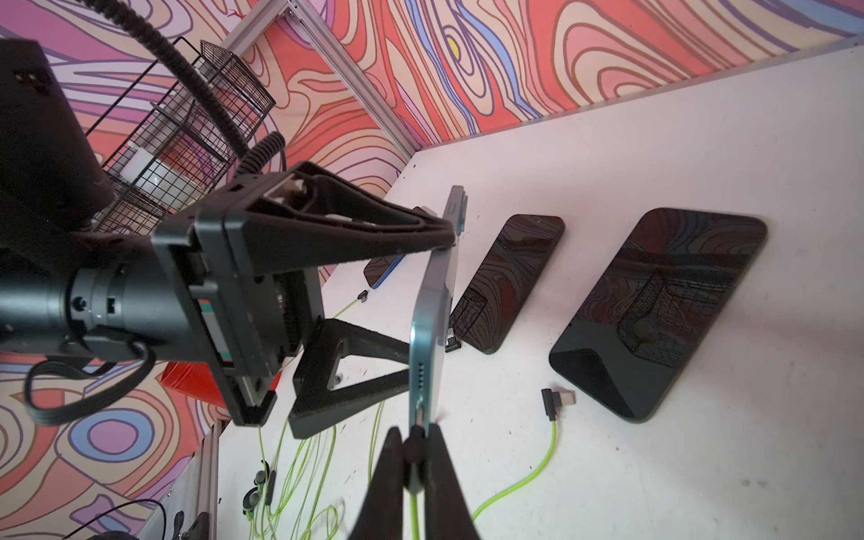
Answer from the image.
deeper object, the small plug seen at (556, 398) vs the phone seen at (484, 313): the phone
